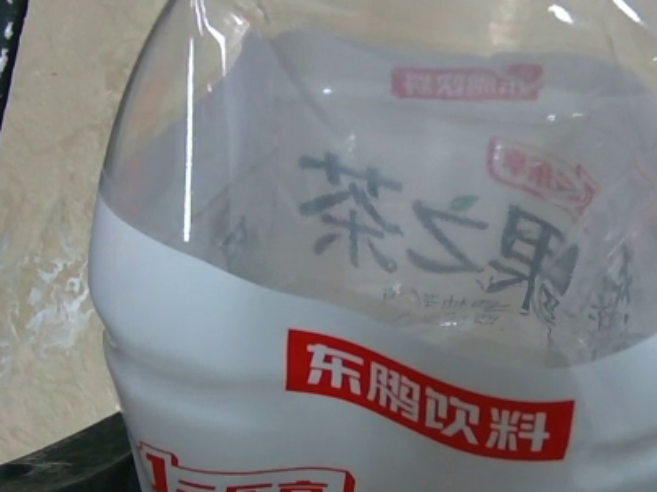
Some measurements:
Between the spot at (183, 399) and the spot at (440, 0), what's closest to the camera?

the spot at (183, 399)

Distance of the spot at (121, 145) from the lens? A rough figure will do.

It's 28 cm away.

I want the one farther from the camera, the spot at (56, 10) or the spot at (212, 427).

the spot at (56, 10)

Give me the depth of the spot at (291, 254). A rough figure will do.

About 27 cm from the camera.

